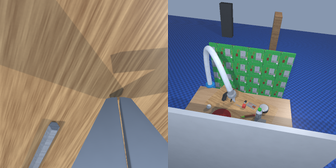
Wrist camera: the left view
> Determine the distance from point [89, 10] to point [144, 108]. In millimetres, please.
~58 mm
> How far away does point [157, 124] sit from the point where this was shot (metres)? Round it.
Around 0.12 m.
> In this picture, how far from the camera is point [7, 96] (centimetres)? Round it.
Somewhere near 9 cm.
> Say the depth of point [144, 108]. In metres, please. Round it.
Roughly 0.11 m from the viewpoint.
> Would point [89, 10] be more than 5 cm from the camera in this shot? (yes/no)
Yes.
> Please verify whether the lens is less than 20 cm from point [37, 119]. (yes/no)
Yes.
